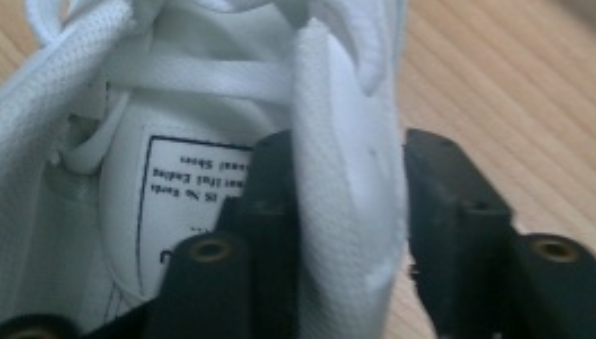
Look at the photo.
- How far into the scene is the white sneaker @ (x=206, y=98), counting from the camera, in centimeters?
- about 10.5 centimeters
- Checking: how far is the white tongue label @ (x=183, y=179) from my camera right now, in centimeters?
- about 10.7 centimeters
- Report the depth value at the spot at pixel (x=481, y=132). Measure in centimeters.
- about 17.9 centimeters
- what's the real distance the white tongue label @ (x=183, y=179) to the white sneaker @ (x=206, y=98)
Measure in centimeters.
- about 1.8 centimeters
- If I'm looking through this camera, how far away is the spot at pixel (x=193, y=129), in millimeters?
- about 107 millimeters
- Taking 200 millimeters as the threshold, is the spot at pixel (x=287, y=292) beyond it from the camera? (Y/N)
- N
